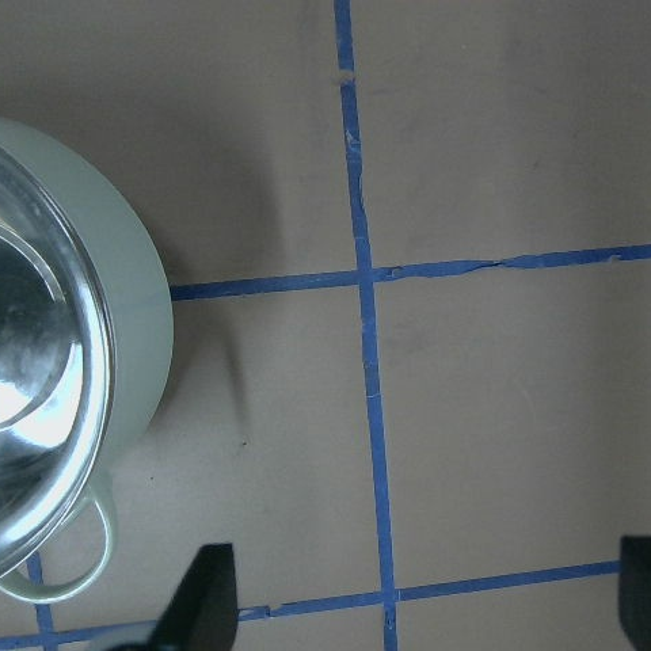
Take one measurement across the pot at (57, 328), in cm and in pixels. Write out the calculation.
Physical size ≈ 25.1 cm
Opposite edges: (55, 141), (55, 601)
Apparent size = 601 − 141 = 460 px
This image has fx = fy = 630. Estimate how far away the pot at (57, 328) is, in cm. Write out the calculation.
Distance from the camera = focal length × physical size / apparent size = 630 × 25.1 / 460 = 34.4 cm
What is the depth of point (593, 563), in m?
0.475
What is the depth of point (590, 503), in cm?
46.7
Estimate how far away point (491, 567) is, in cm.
46.7
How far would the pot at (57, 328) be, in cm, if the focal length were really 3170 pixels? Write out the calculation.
Distance from the camera = focal length × physical size / apparent size = 3170 × 25.1 / 460 = 173.0 cm
